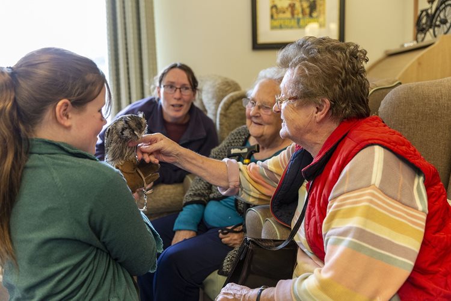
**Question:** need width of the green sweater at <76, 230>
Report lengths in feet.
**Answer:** Around 1.5 feet

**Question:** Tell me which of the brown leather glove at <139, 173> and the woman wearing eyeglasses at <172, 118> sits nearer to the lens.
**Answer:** The brown leather glove

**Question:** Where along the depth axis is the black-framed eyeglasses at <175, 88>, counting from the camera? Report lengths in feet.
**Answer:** Around 10.6 feet

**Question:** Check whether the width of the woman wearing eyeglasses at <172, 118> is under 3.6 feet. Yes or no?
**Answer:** Yes

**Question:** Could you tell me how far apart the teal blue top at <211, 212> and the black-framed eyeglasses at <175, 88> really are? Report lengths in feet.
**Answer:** Around 2.7 feet

